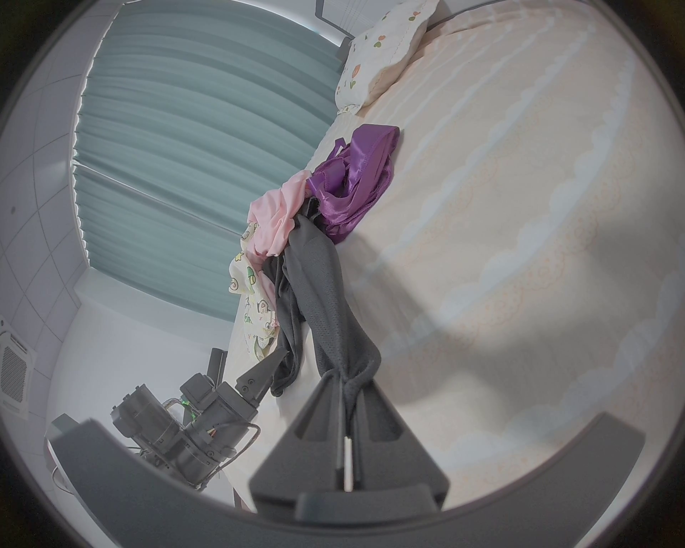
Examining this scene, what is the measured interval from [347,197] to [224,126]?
1494 mm

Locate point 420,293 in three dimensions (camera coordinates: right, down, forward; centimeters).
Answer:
(5.5, 1.4, 12.5)

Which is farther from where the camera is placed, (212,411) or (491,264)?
(212,411)

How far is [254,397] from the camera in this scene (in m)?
0.16

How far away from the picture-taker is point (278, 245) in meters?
0.29

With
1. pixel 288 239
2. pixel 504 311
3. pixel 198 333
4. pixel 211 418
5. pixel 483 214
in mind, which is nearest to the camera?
pixel 504 311

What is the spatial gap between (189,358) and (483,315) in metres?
3.15

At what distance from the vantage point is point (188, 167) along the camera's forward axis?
108.5cm

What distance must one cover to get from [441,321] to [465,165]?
124 millimetres

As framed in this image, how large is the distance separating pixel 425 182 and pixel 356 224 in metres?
0.10

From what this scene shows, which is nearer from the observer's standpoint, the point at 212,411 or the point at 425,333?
the point at 425,333

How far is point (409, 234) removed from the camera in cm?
15.1

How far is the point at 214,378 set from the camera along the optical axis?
6.384 feet

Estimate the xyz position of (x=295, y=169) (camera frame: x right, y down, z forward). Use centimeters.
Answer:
(-36.2, -82.3, 130.9)

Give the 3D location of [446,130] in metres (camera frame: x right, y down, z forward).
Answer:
(0.109, -0.150, 0.146)

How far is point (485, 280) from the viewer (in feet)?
0.29

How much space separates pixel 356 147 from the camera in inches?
7.85

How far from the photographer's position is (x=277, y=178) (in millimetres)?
1336

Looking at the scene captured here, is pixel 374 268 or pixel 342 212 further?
pixel 342 212

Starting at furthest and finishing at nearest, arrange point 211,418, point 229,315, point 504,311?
1. point 229,315
2. point 211,418
3. point 504,311

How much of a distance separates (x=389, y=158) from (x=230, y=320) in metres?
3.06

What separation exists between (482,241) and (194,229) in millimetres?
2093

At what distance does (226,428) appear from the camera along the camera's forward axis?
0.457 feet
